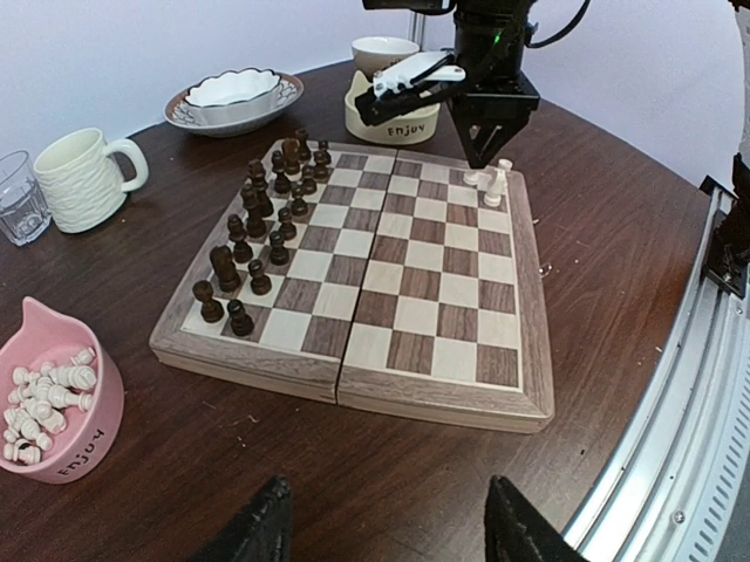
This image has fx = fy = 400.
The pink bowl at pixel <50, 336>: left or right of the hand?
left
The distance from the gripper fingertips to the cream-white pawn at pixel <84, 357> is what? No need to be exact.
about 0.27 metres
How far in front of the tool tip does the board at pixel <402, 309> sit along the tool axis, ignoring sideways offset? No need to be exact.
about 0.19 metres
In gripper-forward terms, how far away is the pink bowl at pixel <50, 336> from the tips? No need to be exact.
about 0.14 metres
